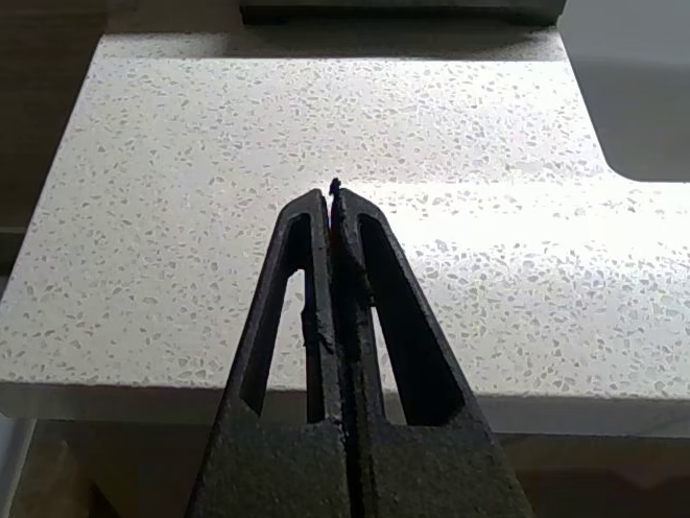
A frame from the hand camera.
Prompt: Give me the range from the camera to point x=106, y=57.
Response: 442mm

Prompt: What distance separates point x=685, y=75 from the camera?
Response: 677mm

Prompt: How far away from the viewer does point x=517, y=432 sit?
Response: 318mm

Prompt: Tell me how far it is between point x=543, y=295 and point x=269, y=165.
Response: 159mm

Prompt: From the camera's point of view, is point x=543, y=295 or point x=269, y=165 farther away?
Response: point x=269, y=165

